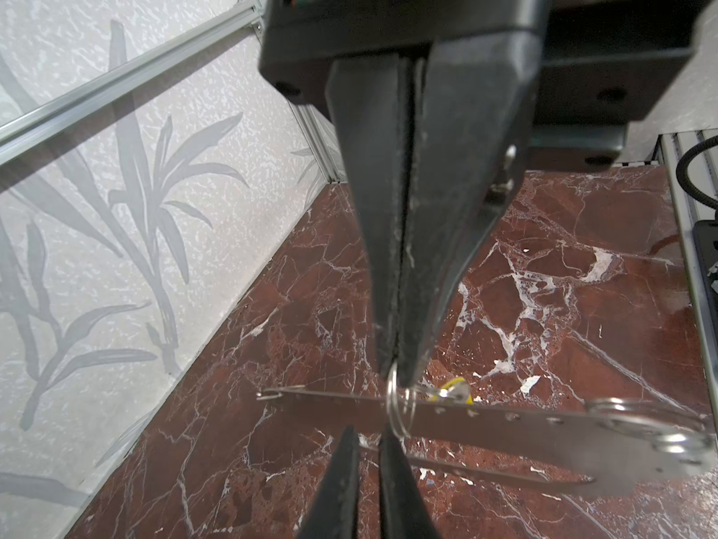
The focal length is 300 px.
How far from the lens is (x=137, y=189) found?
0.530m

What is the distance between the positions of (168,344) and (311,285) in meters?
0.289

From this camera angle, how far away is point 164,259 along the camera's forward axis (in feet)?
1.880

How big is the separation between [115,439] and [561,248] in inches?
30.79

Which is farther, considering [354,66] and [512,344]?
[512,344]

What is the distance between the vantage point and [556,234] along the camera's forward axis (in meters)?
0.463

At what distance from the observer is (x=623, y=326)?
1.137ft

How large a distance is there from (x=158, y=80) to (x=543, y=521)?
0.787 m

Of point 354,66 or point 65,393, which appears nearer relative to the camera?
point 354,66

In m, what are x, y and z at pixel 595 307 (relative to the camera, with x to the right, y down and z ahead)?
(0.300, 0.044, 0.372)

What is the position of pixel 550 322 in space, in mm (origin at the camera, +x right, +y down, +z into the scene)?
(248, 64, 382)

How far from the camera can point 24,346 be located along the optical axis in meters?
0.435

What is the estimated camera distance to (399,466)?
74 millimetres

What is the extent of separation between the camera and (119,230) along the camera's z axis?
20.26 inches

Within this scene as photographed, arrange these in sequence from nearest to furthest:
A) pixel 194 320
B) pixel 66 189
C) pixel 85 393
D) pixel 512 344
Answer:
pixel 512 344 → pixel 66 189 → pixel 85 393 → pixel 194 320

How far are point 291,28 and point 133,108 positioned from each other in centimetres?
59.6

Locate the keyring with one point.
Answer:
[392, 406]

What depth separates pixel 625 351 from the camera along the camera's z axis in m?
0.331
